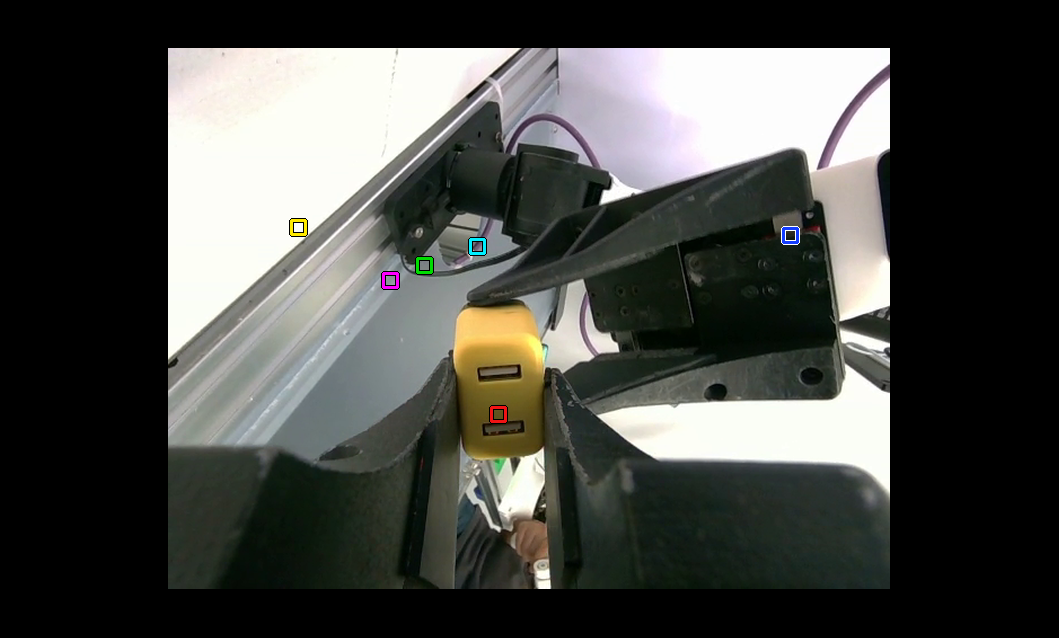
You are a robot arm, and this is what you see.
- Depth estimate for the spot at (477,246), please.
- ~51.8 cm
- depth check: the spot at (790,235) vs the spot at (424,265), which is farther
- The spot at (424,265)
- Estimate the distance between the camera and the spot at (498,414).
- ~9.8 cm
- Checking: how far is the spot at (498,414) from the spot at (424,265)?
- ~36.6 cm
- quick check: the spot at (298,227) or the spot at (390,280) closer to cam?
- The spot at (298,227)
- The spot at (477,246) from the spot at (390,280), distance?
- ~14.3 cm
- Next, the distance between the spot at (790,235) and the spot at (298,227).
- ~28.4 cm
